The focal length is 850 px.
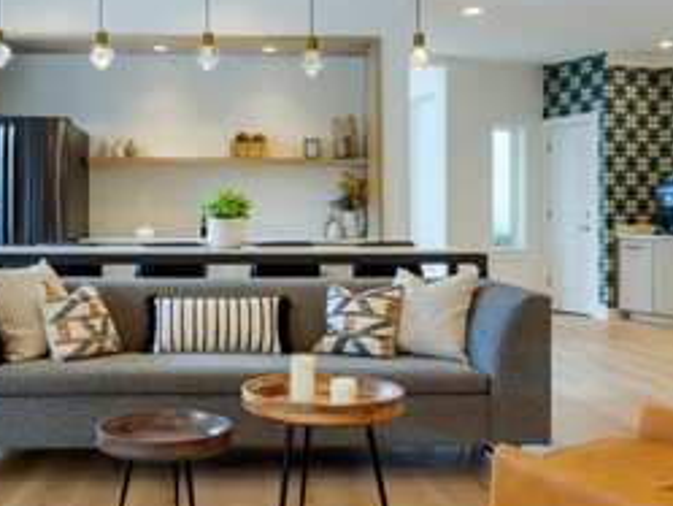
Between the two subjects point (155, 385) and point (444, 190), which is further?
point (444, 190)

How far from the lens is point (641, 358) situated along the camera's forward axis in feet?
21.5

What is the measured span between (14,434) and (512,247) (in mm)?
7055

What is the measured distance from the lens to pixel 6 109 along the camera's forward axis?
6994mm

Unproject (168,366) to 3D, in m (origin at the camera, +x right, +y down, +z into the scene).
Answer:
(-0.67, 0.44, 3.29)

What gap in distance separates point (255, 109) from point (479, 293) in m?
4.15

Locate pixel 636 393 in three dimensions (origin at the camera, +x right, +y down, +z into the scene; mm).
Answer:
(1713, 816, 5227)

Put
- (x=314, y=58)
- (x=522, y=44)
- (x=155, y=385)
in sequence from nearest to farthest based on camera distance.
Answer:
1. (x=155, y=385)
2. (x=314, y=58)
3. (x=522, y=44)

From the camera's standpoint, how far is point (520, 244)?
946 centimetres

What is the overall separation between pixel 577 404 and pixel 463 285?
1520 mm

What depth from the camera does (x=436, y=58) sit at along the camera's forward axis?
350 inches

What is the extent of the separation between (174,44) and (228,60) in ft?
2.17

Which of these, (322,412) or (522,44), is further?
(522,44)

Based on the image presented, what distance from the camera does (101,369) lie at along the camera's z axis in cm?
323

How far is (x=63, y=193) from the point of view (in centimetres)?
614

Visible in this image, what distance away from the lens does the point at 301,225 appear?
296 inches

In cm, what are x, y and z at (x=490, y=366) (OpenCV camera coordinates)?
(58, 44, 341)

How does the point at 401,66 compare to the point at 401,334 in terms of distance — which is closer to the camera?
the point at 401,334

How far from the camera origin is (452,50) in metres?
8.54

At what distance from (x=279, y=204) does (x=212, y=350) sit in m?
3.95

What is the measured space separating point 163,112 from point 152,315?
152 inches

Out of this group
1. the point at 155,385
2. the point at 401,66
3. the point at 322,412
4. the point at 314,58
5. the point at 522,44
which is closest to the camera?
the point at 322,412

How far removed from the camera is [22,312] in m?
3.42
